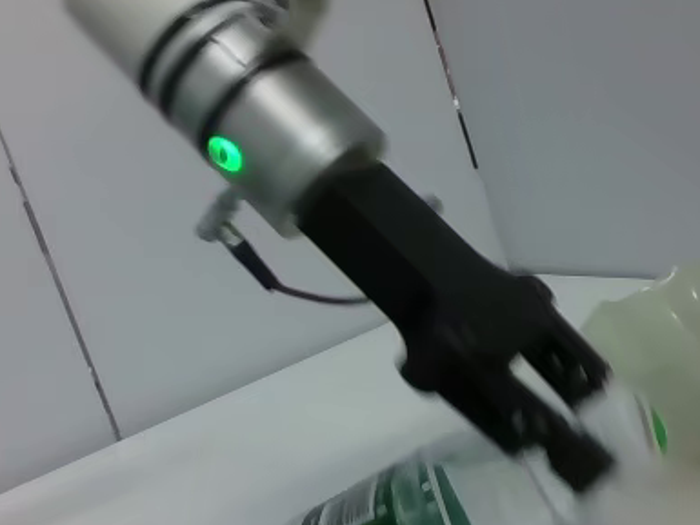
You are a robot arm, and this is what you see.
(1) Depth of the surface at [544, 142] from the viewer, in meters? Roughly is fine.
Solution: 0.94 m
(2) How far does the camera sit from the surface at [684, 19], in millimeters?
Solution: 744 mm
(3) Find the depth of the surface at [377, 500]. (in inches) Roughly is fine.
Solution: 17 in
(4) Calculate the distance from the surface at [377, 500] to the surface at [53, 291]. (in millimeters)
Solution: 551 mm
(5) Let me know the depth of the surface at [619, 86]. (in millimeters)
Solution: 830 mm
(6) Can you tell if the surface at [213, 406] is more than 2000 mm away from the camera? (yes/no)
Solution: no
